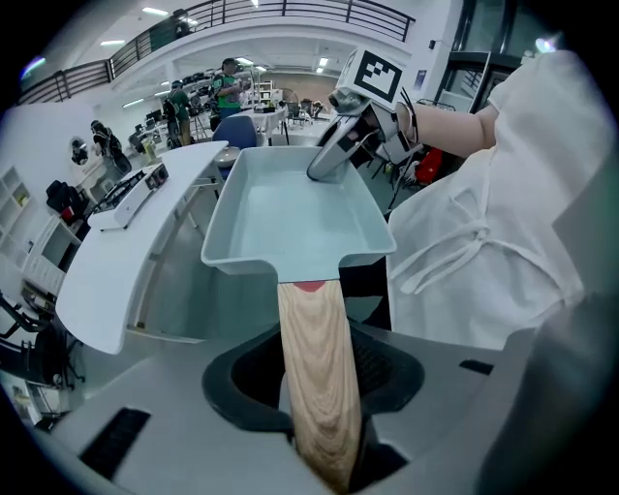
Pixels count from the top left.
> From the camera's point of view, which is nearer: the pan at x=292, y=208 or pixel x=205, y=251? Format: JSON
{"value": "pixel x=205, y=251"}
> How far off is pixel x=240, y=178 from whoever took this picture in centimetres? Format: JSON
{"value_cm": 15.2}
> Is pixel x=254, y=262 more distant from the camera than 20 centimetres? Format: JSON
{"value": false}
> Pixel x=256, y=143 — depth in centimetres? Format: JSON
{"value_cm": 123.2}
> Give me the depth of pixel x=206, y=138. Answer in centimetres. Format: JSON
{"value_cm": 282.7}
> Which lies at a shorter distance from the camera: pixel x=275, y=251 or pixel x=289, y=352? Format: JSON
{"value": "pixel x=289, y=352"}
